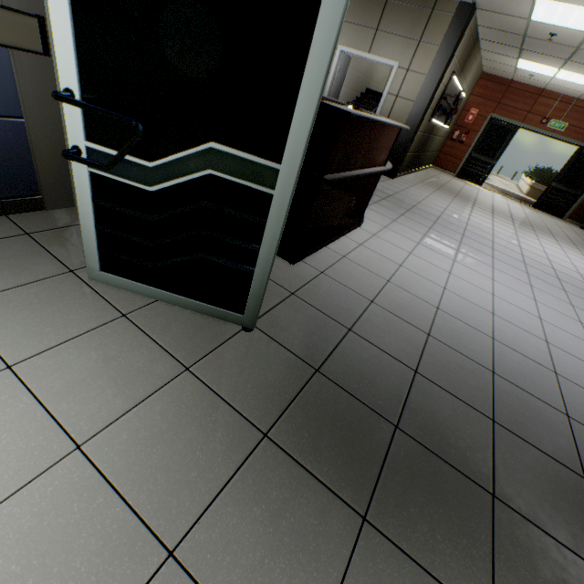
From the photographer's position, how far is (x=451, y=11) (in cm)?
568

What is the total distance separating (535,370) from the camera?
2316mm

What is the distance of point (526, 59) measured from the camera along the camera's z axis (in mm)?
7457

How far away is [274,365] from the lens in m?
1.63

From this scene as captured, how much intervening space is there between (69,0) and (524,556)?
9.05 ft

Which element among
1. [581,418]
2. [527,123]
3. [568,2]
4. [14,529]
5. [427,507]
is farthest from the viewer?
[527,123]

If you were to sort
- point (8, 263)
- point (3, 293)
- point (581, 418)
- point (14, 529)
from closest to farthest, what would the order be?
point (14, 529), point (3, 293), point (8, 263), point (581, 418)

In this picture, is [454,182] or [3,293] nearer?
[3,293]

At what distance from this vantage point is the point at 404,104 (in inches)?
261

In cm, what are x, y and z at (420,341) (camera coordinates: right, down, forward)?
(96, 37, 219)

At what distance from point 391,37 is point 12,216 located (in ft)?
25.4

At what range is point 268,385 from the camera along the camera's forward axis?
1.51 meters

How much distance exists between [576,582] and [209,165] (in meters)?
2.30

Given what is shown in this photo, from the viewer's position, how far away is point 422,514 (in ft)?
4.02

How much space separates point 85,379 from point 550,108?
14.2 metres

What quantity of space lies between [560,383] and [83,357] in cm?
322

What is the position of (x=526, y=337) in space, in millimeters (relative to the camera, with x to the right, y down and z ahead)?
(2179, 421, 2719)

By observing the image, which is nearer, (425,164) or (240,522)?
(240,522)

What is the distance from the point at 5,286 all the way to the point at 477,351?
311 cm

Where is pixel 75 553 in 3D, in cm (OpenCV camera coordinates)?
(-64, 77, 86)

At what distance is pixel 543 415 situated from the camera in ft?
6.32

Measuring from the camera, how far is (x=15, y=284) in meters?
1.57

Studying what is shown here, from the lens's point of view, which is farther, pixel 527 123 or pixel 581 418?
pixel 527 123
